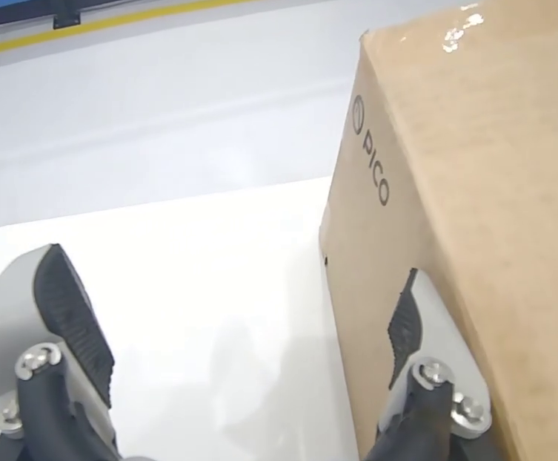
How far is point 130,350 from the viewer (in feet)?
0.792

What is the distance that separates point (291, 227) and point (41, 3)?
2048 millimetres

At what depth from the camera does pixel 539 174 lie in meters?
0.119

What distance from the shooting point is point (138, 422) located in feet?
0.707

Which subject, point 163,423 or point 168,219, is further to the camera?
point 168,219

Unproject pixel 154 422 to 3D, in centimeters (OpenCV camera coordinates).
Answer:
(-8.2, 12.7, 21.7)

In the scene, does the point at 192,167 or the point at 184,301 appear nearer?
the point at 184,301

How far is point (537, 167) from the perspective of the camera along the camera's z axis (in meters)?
0.120

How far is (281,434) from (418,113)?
0.648 ft

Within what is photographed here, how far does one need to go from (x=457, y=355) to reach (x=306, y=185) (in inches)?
10.04

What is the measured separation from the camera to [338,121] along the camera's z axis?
134.2 centimetres

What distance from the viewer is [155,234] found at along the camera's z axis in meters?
0.298

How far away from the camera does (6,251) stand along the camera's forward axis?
0.280 meters

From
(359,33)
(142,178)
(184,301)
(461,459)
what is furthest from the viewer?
(359,33)

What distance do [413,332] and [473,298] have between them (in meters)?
0.019

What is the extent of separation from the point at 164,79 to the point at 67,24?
735 millimetres

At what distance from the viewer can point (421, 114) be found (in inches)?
5.31

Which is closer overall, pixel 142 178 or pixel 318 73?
pixel 142 178

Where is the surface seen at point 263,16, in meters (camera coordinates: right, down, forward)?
(-0.078, -1.030, 1.756)

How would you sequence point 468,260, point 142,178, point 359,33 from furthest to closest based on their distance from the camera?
point 359,33, point 142,178, point 468,260

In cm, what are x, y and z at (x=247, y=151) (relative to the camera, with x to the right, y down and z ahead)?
(-10.8, -27.4, 124.3)

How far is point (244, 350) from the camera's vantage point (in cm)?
24.7
